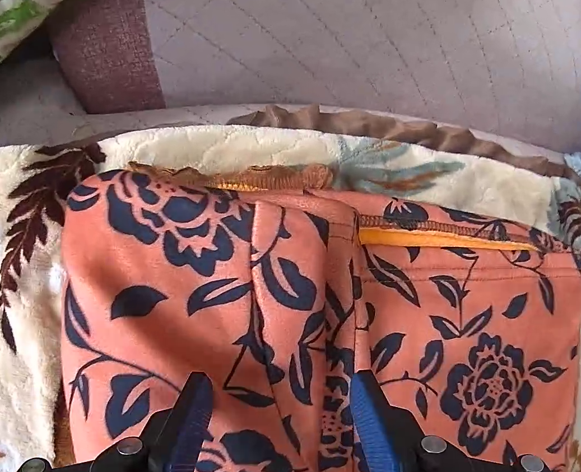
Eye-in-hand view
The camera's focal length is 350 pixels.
Operator: does the spot at pixel (232, 221) sit further than 40 cm away from the lens
True or false?
Robot: false
Operator: what is distance of the spot at pixel (528, 466) to the camera
I need it in centimeters. Leave out the unit.
Robot: 5.5
Operator: Compare the spot at pixel (207, 29) with the spot at pixel (218, 218): which one is closer to the camera?
Robot: spot at pixel (218, 218)
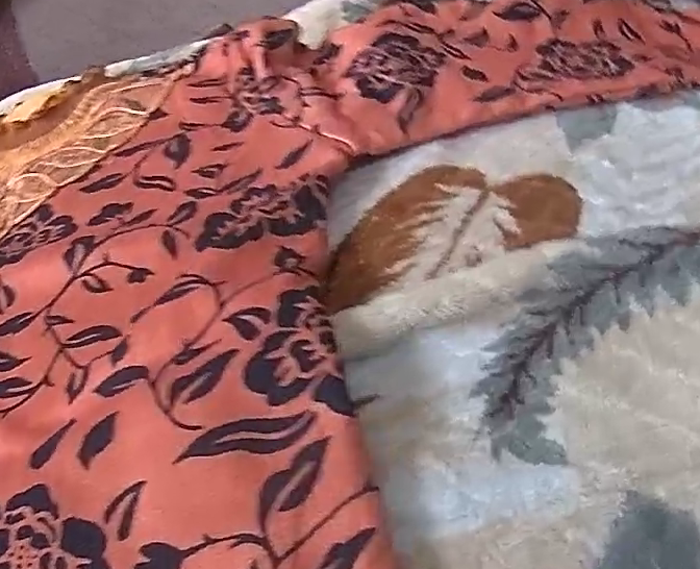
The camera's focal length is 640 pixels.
Operator: does the spot at pixel (278, 208) sit further than 70 cm away from the lens
True or false?
Robot: false
Operator: what is distance of the spot at pixel (228, 530) to the camera
I need it in centimeters. Leave out the unit.
Robot: 19.1
Operator: Compare the spot at pixel (88, 557) with the spot at pixel (189, 124): which one is closer to the camera?
Robot: spot at pixel (88, 557)
